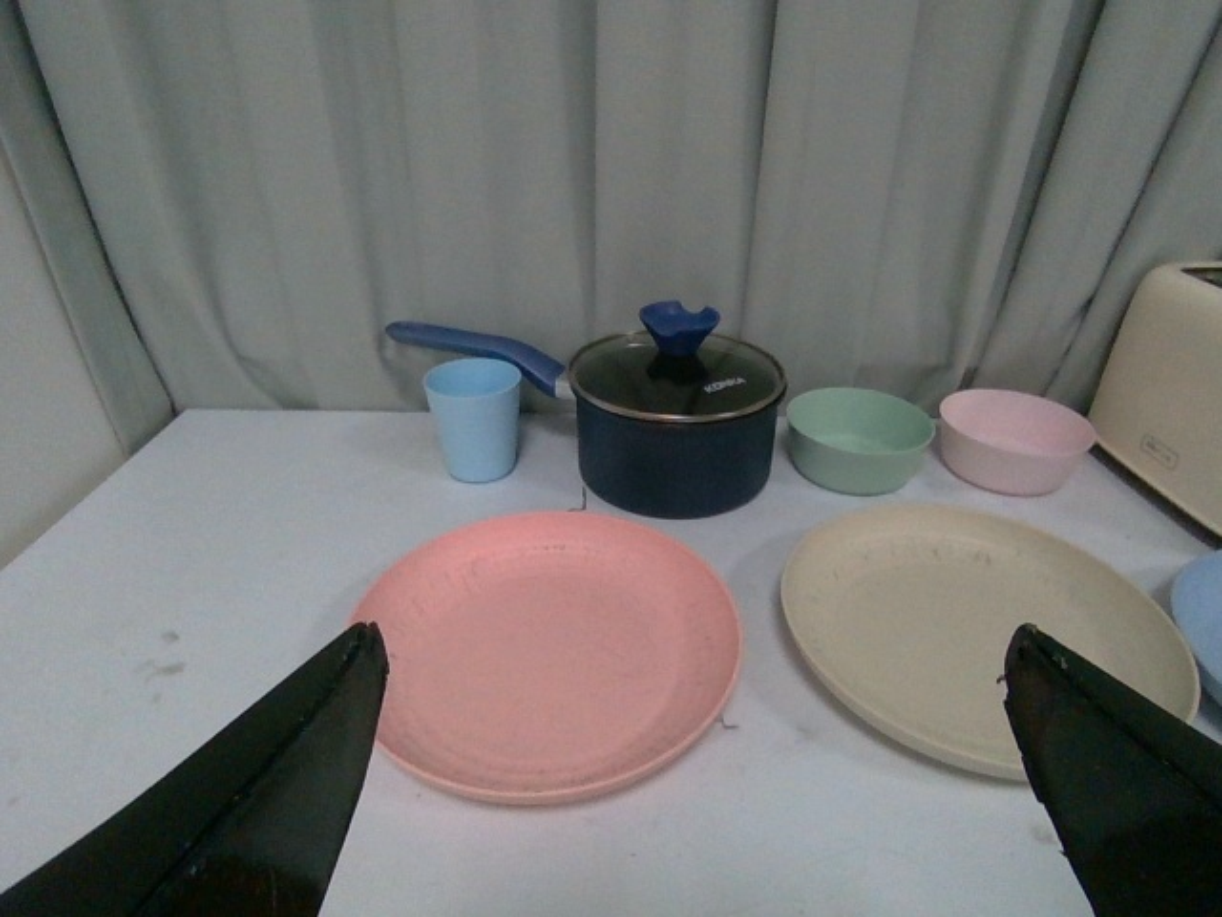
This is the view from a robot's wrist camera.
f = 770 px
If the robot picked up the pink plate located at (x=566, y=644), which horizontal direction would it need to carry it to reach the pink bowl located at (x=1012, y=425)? right
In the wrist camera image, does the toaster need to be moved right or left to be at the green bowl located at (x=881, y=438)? left
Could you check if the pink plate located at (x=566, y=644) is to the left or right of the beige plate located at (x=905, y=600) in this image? left
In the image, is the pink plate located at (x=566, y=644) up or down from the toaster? down
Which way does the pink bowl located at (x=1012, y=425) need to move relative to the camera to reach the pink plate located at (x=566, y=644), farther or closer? closer
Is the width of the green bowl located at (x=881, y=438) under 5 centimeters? no
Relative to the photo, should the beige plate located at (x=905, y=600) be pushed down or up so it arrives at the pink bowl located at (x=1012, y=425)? up
